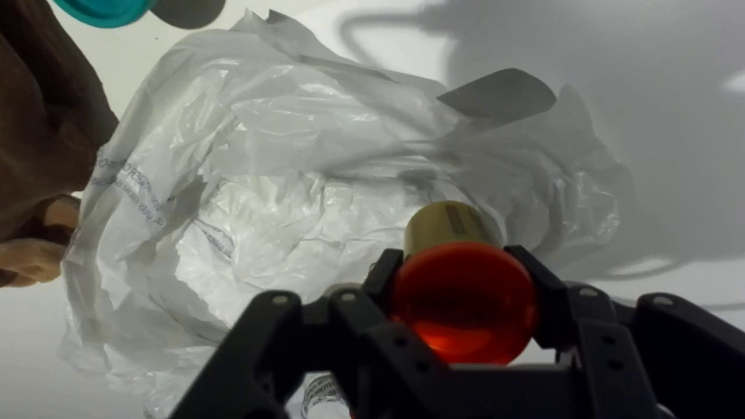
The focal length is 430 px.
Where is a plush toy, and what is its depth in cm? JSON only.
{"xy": [58, 120], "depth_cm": 23.9}
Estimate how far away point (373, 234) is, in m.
0.292
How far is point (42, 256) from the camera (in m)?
0.273
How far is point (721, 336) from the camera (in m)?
0.103
